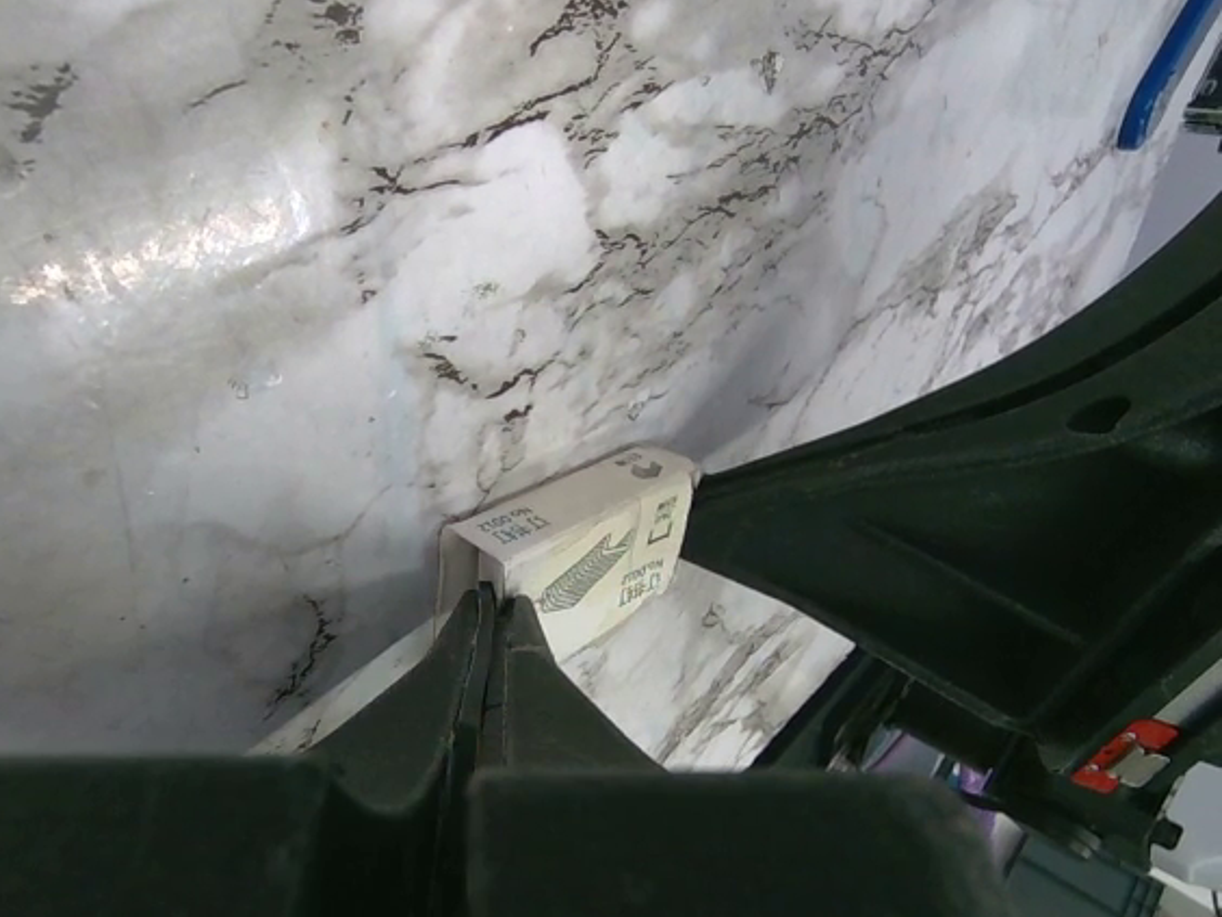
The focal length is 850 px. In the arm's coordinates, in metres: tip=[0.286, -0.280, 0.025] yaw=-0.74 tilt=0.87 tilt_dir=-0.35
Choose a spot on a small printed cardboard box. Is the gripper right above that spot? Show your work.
Small printed cardboard box: at (588, 543)
Spot straight below the gripper: (456, 586)
Offset right in the picture: about 0.019 m
Offset up in the picture: about 0.005 m
Picture right, in the arm's axes = (cos(yaw), sin(yaw)) = (cos(-0.74), sin(-0.74)) = (0.738, -0.674)
Picture up, in the arm's axes = (-sin(yaw), cos(yaw)) = (0.674, 0.738)
Move = offset right * picture right + offset up * picture up = 0.019 * (0.738, -0.674) + 0.005 * (0.674, 0.738) = (0.017, -0.009) m
Target = tip + move = (0.286, -0.280) + (0.017, -0.009) = (0.303, -0.289) m
Distance to move = sqrt(0.017^2 + (-0.009)^2) = 0.019 m
Lined up (within 0.02 m)? 0.019 < 0.02, so yes
